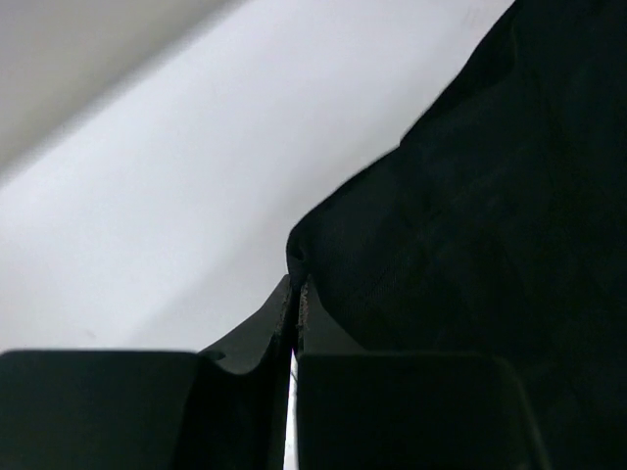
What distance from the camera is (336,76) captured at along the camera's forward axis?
0.549 meters

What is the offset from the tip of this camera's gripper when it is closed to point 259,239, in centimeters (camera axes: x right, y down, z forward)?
(-6.0, -1.6, 32.2)

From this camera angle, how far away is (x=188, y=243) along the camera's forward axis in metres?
0.482

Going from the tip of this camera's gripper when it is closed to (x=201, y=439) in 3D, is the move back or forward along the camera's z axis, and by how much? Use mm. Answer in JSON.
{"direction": "back", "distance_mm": 113}

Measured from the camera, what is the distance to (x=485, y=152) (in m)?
0.265

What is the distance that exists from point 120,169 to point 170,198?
0.098m

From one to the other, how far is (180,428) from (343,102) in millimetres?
543

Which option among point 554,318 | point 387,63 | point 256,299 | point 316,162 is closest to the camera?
point 554,318

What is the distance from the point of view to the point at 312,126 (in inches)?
20.58

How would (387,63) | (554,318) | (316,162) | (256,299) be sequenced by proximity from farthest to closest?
(387,63) → (316,162) → (256,299) → (554,318)

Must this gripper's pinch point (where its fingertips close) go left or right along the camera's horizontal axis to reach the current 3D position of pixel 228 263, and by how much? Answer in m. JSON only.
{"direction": "left", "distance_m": 0.096}

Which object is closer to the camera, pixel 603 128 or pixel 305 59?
pixel 603 128

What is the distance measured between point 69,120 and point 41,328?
0.303 m

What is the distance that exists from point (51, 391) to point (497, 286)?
0.266m

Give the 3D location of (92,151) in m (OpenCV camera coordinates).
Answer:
(-0.322, -0.128, 0.556)

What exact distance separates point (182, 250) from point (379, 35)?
419 mm

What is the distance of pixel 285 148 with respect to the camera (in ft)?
1.691

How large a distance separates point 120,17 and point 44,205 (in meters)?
0.278

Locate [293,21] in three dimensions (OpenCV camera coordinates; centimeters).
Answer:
(-3.2, -34.3, 60.1)

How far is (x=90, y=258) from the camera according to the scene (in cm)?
49.1

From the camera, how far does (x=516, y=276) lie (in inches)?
10.09

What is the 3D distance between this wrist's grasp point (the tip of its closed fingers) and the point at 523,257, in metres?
0.183

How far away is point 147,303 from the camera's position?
459 millimetres

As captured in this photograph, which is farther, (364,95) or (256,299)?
(364,95)

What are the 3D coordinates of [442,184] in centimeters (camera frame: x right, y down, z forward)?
(8.8, -3.7, 26.3)

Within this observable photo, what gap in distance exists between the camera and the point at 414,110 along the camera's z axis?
1.680ft

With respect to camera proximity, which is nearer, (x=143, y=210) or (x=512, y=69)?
(x=512, y=69)
